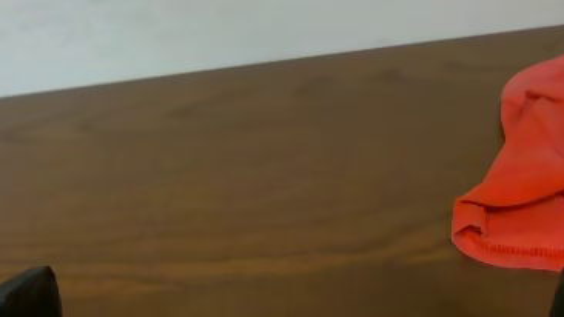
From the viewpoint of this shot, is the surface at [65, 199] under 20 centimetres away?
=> nope
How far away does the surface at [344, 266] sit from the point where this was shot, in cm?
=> Roughly 32.8 centimetres from the viewpoint.
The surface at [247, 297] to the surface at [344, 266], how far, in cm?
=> Best guess: 6.5 centimetres.
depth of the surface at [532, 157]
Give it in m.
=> Maybe 0.354 metres.
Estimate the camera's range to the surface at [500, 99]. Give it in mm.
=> It's roughly 465 millimetres from the lens.
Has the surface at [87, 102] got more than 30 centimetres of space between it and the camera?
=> yep
